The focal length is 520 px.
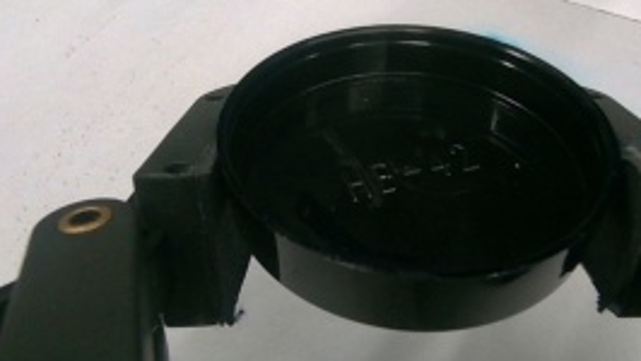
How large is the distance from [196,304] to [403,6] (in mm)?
153

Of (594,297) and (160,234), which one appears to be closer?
(160,234)

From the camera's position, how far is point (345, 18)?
0.661 feet

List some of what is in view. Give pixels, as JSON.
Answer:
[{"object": "round black cap", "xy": [410, 176]}]

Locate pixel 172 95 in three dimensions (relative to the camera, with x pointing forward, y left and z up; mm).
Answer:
(197, 54, 32)

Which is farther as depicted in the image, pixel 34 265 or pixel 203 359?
pixel 203 359

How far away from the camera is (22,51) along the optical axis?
22.8 centimetres

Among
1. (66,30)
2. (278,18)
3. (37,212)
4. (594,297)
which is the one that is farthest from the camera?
(66,30)

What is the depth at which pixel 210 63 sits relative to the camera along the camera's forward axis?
0.203m

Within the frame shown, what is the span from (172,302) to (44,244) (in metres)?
0.021

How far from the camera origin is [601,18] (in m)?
0.176

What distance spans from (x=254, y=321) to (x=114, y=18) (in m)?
0.152

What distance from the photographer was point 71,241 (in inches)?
2.86

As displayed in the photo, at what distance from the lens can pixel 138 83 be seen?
0.204 m

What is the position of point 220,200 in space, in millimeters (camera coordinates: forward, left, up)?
(82, 15, -3)

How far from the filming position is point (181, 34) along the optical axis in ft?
0.702

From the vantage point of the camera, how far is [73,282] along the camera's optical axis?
65 millimetres

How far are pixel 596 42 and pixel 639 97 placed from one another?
1.07 inches
